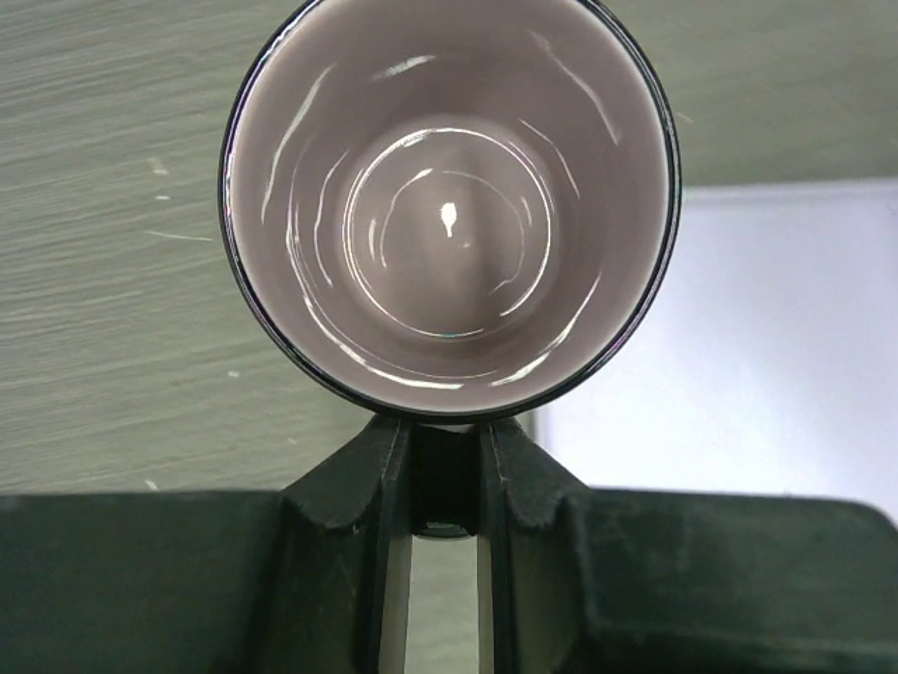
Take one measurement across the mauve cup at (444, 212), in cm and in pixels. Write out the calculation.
Actual size ≈ 8.7 cm
Edge pixels: (220, 212), (678, 212)
Apparent size = 678 − 220 = 458 px
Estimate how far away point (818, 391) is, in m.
0.258
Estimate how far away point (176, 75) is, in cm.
29.3
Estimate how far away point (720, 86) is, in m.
0.274
